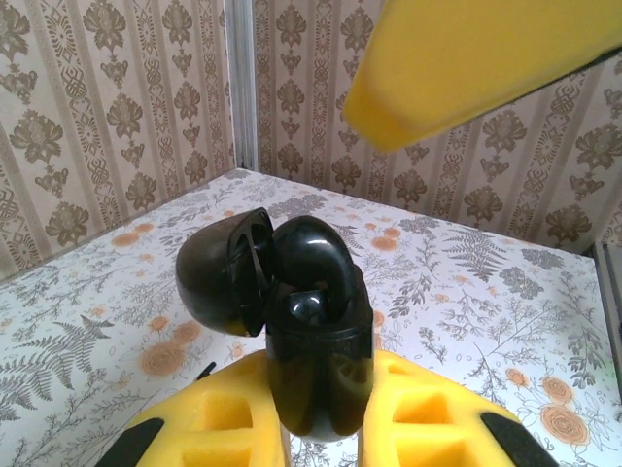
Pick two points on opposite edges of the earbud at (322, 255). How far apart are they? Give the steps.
True size ~ 1.4 cm
Edge pixels: (296, 287), (339, 235)
Size in pixels = sqrt((339 - 296)**2 + (287 - 235)**2) = 67 px
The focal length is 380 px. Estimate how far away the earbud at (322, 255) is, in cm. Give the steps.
Distance = focal length * true size / size in pixels = 380 * 1.4 / 67 = 7.9 cm
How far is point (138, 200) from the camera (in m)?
0.696
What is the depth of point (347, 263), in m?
0.079
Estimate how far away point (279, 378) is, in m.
0.065
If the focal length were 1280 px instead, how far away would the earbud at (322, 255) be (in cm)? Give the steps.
Distance = focal length * true size / size in pixels = 1280 * 1.4 / 67 = 26.7 cm
